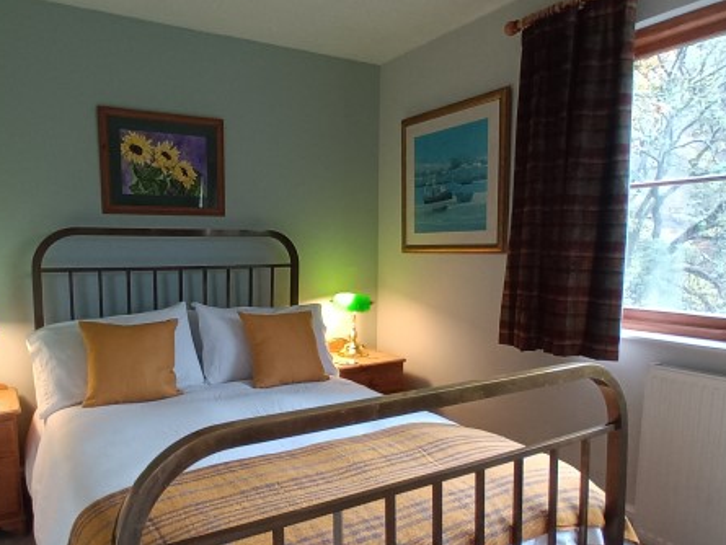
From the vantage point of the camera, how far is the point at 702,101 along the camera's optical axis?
237 cm

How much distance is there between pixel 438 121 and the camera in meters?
3.24

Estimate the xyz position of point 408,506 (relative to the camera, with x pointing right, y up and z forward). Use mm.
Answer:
(111, -592, 1368)

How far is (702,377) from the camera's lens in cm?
211

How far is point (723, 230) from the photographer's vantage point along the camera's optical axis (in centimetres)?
229

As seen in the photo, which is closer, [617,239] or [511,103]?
[617,239]

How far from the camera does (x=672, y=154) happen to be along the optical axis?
247 cm

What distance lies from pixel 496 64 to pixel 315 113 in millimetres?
1085

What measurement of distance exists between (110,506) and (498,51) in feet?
8.69

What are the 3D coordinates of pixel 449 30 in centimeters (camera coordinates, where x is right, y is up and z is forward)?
(44, 129, 319)

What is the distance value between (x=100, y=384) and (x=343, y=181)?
6.53ft

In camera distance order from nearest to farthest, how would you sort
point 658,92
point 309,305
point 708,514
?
point 708,514 → point 658,92 → point 309,305

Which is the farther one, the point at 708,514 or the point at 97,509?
the point at 708,514

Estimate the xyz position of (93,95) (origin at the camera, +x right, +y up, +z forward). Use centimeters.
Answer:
(-135, 88, 273)

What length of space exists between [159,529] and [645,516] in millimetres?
1965

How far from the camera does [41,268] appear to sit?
8.39 feet

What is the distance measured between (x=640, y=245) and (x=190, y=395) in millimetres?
2057

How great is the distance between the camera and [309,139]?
3.44 meters

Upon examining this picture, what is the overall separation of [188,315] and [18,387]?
0.89 meters

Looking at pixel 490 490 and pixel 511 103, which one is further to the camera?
pixel 511 103

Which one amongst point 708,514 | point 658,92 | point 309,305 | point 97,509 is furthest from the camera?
point 309,305

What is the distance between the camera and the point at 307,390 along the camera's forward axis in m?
2.46

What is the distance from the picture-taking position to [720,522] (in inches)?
80.8
